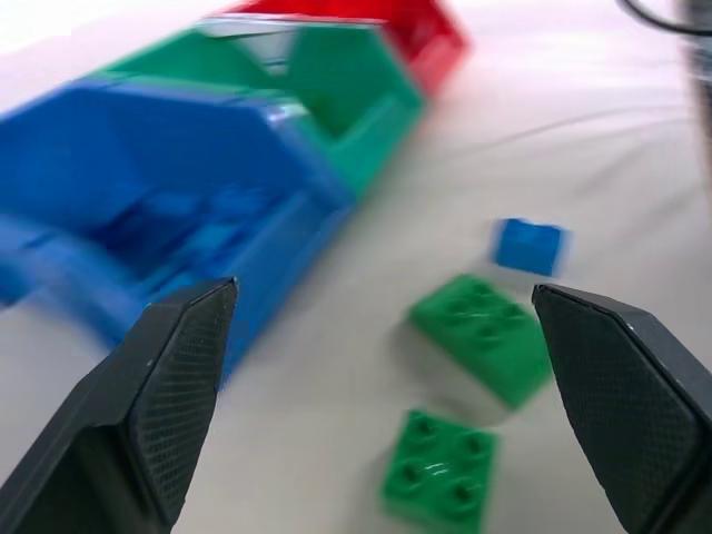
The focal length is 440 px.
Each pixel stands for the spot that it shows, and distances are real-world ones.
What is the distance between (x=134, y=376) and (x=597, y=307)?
0.079 m

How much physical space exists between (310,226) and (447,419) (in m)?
0.108

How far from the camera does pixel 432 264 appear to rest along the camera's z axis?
23.1 centimetres

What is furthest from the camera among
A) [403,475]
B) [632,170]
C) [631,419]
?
[632,170]

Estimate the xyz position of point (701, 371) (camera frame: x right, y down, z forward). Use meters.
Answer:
(0.051, 0.015, 0.064)

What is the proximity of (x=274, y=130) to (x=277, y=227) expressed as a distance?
48 mm

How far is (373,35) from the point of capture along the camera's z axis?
27.8 cm

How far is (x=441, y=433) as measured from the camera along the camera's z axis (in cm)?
14.7

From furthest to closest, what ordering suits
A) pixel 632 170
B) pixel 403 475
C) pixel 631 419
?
pixel 632 170
pixel 403 475
pixel 631 419

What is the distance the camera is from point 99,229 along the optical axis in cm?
24.6

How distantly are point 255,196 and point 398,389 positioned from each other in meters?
0.128

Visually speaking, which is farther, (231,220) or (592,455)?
(231,220)

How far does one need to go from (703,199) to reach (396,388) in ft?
0.708

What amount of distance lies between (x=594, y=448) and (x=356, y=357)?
123 mm

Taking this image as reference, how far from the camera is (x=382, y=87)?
0.300 meters

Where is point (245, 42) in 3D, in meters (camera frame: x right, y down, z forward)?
(-0.081, -0.165, 0.317)

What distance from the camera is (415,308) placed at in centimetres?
19.5

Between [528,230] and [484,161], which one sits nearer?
[528,230]

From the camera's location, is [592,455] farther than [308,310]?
No

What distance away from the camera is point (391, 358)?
0.191m

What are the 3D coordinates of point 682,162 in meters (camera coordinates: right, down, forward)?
(0.209, -0.068, 0.278)

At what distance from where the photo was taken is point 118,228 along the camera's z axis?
0.809 feet

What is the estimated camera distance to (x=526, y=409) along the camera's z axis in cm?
16.4
